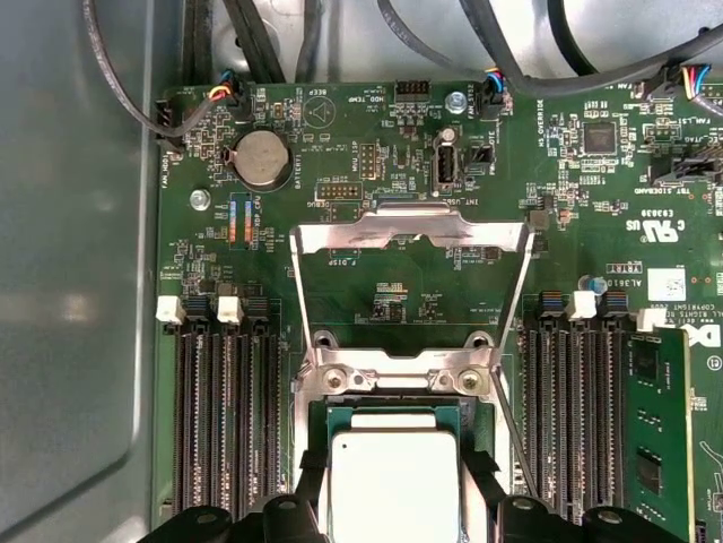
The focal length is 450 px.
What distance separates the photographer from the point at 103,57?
0.129m

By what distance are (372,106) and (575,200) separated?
0.267ft

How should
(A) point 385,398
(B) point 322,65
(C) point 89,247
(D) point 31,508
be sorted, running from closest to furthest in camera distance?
(D) point 31,508, (C) point 89,247, (A) point 385,398, (B) point 322,65

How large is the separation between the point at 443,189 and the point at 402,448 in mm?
89

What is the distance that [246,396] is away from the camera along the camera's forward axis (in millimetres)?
159

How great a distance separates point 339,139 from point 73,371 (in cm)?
11.4

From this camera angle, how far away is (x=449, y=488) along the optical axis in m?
0.141

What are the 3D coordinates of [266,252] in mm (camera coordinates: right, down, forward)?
(-35, -9, 164)

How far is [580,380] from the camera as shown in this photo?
0.502ft

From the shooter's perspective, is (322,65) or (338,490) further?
(322,65)

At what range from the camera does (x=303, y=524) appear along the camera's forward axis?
9.4 cm

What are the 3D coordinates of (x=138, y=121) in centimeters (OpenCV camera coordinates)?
(-7.9, -5.5, 15.8)

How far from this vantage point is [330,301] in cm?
16.2

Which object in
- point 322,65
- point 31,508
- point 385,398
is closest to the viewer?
point 31,508

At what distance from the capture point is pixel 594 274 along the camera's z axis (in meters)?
0.159

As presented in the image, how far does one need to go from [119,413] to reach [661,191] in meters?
0.203

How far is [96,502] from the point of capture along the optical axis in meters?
0.134

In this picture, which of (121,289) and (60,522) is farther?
(121,289)

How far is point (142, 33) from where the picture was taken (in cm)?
15.9

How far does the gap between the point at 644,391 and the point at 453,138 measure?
103 mm

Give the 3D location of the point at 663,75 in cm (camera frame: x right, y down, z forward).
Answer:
(10.3, -6.9, 15.0)

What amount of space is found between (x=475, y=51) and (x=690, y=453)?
0.517 feet

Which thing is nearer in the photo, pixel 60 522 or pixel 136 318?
pixel 60 522
